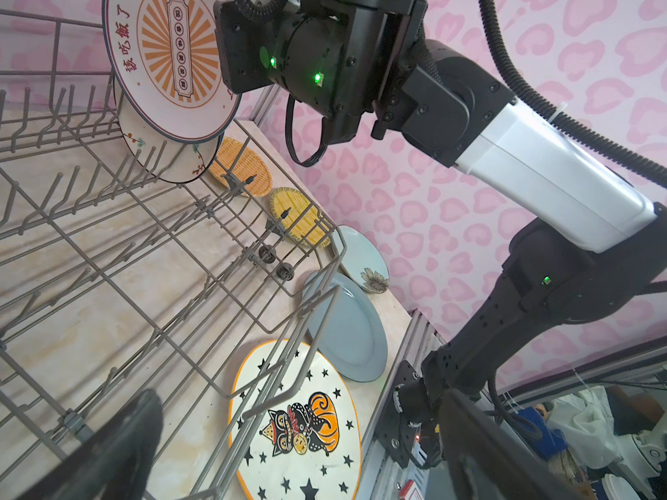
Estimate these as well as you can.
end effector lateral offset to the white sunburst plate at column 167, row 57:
16 cm to the left
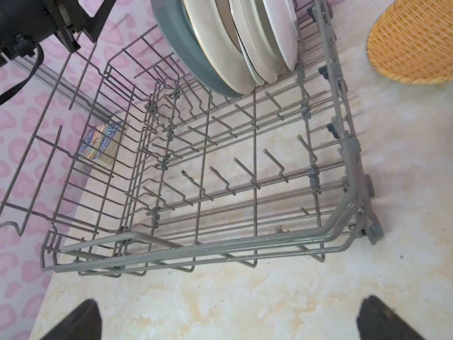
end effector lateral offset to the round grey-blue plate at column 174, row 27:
7 cm to the left
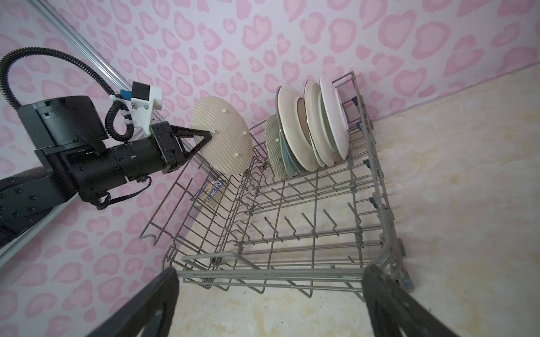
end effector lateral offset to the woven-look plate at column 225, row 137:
9 cm to the left
